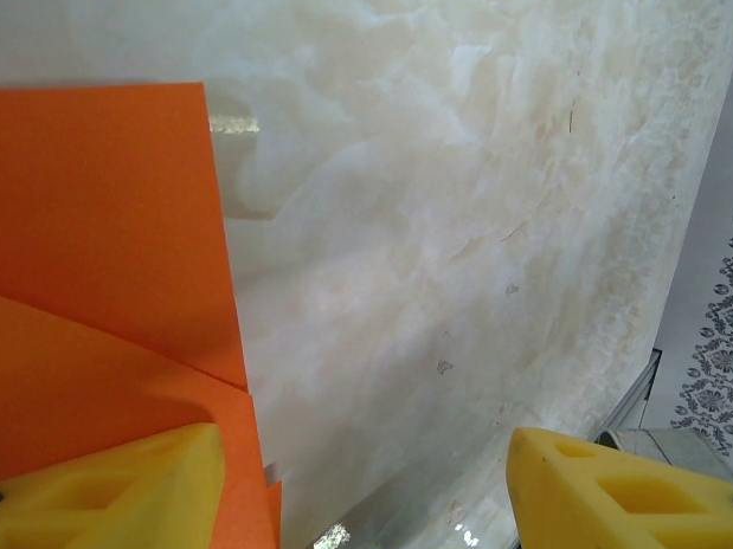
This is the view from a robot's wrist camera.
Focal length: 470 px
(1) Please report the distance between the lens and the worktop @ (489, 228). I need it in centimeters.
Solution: Roughly 17.7 centimeters.
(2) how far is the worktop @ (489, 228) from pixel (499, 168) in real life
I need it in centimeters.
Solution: Roughly 2.2 centimeters.
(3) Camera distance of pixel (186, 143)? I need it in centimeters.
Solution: Roughly 8.0 centimeters.
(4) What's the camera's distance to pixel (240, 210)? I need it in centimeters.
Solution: Roughly 9.6 centimeters.
